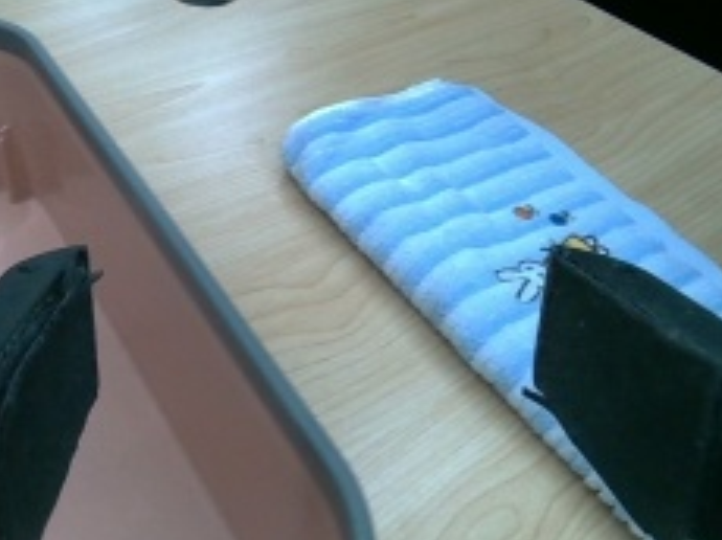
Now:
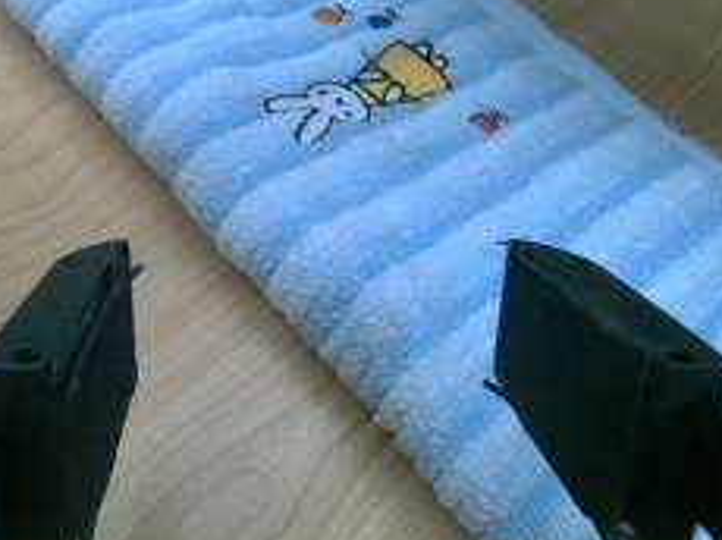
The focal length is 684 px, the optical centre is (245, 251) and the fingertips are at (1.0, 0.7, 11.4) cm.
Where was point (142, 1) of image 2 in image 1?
[404, 197]
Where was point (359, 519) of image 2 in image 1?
out of view
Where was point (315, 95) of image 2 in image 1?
[524, 269]
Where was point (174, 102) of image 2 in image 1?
[442, 270]
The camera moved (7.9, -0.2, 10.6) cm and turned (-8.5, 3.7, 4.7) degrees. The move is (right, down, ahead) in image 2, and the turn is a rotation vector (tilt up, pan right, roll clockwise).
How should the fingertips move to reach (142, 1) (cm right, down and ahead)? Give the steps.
Match in image 1: (404, 197)
Lens distortion: small
Without the rotation = (404, 197) rotated by (8.5, -3.7, -4.7) degrees = (352, 83)
Shift in x = 352 - 142 = 210 px
Pixels from centre = 352 - 245 = 107 px
Depth = (focal length * move right - pixels from centre * move ahead) / shift = (684 * 7.9 - 107 * 10.6) / 210 = (5403.6 - 1134.2) / 210 = 4269.4 / 210 = 20.3 cm
Right of the camera = (x - centre x) * depth / focal length = (142 - 245) * 20.3 / 684 = -3.1 cm
Down from the camera = (y - centre y) * depth / focal length = (1 - 251) * 20.3 / 684 = -7.4 cm
From the fingertips = (right, down, depth) - fingertips = (-3.1, -7.4, 20.3) - (1.0, 0.7, 11.4) = (-4.1, -8.1, 8.9) cm
Between the fingers? no
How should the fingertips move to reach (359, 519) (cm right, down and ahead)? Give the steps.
Match in image 1: out of view, so can't triangulate
Estimated depth ~ 14.1 cm
Right of the camera = (x - centre x) * depth / focal length = (359 - 245) * 14.1 / 684 = 2.3 cm
Down from the camera = (y - centre y) * depth / focal length = (519 - 251) * 14.1 / 684 = 5.5 cm
From the fingertips = (right, down, depth) - fingertips = (2.3, 5.5, 14.1) - (1.0, 0.7, 11.4) = (1.3, 4.8, 2.7) cm
Between the fingers? no
